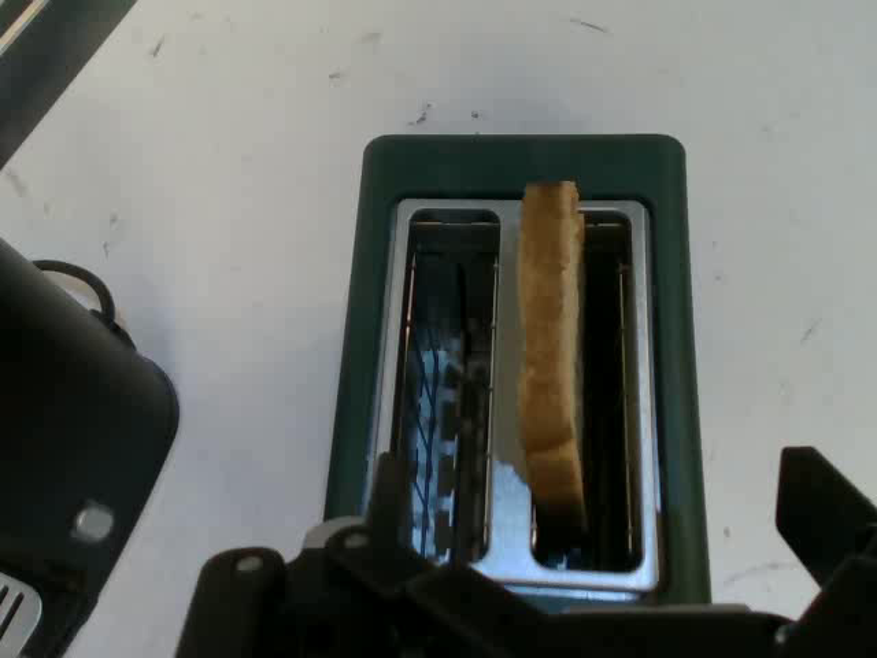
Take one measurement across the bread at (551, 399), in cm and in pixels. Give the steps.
Actual size ≈ 11.4 cm
Edge pixels: (551, 183), (551, 521)
Size in the image = 521 − 183 = 338 px
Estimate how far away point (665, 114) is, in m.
0.508
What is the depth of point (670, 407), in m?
0.275
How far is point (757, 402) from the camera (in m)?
0.433
